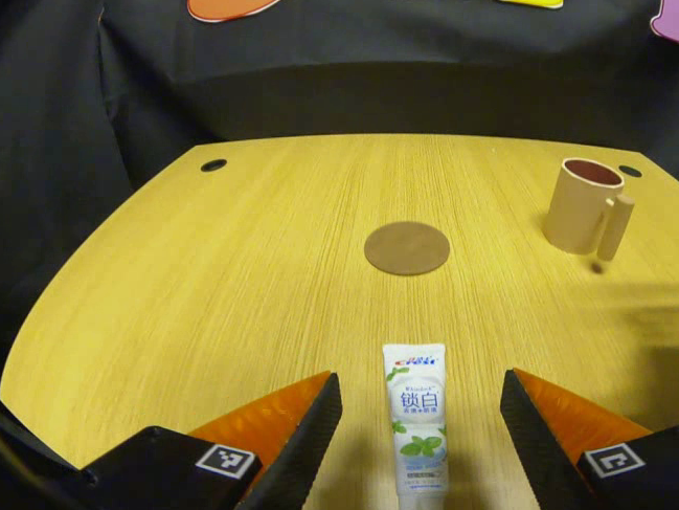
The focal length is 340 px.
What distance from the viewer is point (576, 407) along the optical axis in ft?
0.28

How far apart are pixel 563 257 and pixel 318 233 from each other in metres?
0.27

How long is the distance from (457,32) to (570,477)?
0.68 m

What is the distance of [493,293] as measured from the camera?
27.2cm

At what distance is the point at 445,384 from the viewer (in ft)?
0.68

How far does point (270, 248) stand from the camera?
1.191ft

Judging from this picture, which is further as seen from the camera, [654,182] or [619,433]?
[654,182]

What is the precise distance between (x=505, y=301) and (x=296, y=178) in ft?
1.19

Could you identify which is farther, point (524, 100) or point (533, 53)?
point (524, 100)

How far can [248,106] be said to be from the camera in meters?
0.62

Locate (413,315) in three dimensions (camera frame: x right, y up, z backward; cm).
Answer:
(6.0, -5.7, -26.7)

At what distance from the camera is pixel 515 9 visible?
15.51 inches

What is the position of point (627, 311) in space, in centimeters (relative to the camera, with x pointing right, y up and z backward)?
(26.1, -6.4, -22.1)

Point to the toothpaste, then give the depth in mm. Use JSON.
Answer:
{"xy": [415, 427], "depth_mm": 178}

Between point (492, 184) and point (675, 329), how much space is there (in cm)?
33.0

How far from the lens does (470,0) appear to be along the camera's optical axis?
0.41 m

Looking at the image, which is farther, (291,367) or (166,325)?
(166,325)

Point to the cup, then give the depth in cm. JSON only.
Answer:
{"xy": [585, 205], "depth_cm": 25.6}

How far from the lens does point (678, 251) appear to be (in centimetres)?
25.7
